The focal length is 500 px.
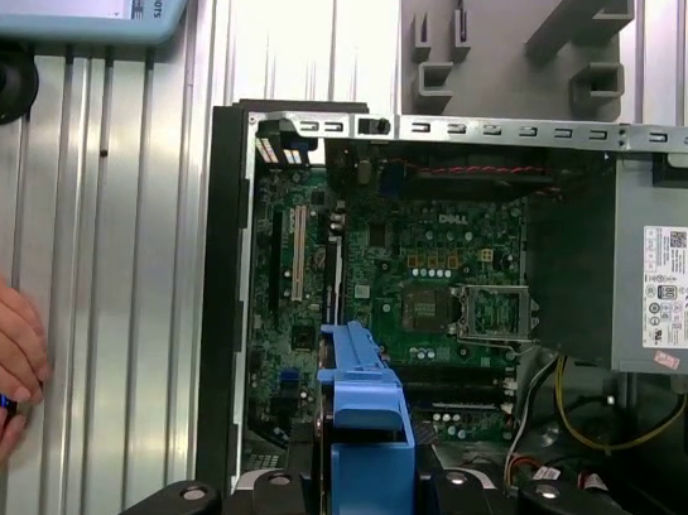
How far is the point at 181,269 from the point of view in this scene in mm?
480

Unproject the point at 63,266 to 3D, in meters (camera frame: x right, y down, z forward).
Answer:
(-0.274, 0.009, 0.478)

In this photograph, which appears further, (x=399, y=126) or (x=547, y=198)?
(x=547, y=198)

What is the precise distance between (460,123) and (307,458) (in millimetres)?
239

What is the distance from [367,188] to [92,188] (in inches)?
10.61

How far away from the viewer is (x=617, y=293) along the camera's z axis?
32.5 cm

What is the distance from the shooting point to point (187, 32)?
1.599 feet

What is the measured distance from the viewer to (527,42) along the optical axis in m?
0.479

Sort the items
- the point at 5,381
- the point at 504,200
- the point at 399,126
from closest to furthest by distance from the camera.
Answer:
the point at 399,126, the point at 504,200, the point at 5,381

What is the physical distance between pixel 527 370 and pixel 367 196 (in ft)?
0.722

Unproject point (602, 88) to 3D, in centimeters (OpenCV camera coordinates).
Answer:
(23.5, -15.4, 46.0)

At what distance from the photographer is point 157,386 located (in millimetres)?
475

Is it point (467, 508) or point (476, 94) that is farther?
point (476, 94)

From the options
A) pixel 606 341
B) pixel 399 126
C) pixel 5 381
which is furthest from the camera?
pixel 5 381

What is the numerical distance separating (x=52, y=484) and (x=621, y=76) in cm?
65.0

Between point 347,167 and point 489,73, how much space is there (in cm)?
16.9

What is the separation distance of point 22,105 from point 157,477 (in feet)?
1.272

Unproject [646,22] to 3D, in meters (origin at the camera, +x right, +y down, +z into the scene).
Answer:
(0.297, -0.231, 0.494)

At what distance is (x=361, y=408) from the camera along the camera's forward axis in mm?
127

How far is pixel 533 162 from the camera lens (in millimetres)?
324

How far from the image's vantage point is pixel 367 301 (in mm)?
462

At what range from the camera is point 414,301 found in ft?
1.517

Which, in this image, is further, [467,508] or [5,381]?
[5,381]
